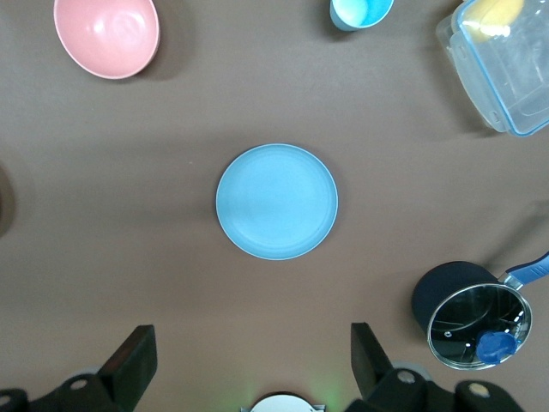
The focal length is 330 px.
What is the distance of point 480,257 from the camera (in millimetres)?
598

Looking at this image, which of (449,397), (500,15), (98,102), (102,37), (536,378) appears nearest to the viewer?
(449,397)

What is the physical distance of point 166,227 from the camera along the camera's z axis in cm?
58.0

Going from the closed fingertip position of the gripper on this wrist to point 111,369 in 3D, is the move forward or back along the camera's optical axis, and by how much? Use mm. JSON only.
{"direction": "back", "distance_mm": 50}

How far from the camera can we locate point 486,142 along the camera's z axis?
1.753 feet

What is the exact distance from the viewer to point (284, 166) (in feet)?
1.789

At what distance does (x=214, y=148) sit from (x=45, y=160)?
0.283 meters

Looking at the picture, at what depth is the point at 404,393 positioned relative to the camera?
0.096 meters

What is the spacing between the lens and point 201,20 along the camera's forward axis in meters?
0.483

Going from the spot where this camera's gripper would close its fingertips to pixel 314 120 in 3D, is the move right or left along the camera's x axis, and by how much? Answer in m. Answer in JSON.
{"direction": "right", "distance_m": 0.071}

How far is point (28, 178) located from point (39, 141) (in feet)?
0.227

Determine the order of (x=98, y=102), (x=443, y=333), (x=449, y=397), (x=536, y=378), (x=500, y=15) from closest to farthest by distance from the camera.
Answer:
(x=449, y=397)
(x=500, y=15)
(x=98, y=102)
(x=443, y=333)
(x=536, y=378)

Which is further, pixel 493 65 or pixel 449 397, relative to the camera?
pixel 493 65

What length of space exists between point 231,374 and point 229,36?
2.046 feet

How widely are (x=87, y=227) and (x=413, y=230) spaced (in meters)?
0.574

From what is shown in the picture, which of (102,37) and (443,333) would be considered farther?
(443,333)

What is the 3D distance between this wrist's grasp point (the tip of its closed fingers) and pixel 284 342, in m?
0.531

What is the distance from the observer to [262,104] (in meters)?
0.519

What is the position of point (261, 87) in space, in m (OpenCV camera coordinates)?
(-0.024, -0.186, 0.511)

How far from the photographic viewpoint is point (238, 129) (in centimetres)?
53.1

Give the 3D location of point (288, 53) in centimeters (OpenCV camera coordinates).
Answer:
(1.8, -23.1, 49.7)

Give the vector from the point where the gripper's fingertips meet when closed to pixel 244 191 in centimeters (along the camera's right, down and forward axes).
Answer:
(-4.4, -8.6, 39.3)

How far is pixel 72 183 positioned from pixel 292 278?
1.365 feet

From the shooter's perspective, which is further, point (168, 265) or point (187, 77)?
point (168, 265)

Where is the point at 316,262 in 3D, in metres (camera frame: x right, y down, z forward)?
(0.073, 0.099, 0.601)

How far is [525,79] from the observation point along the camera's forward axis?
449 millimetres

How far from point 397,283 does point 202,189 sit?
0.392 m
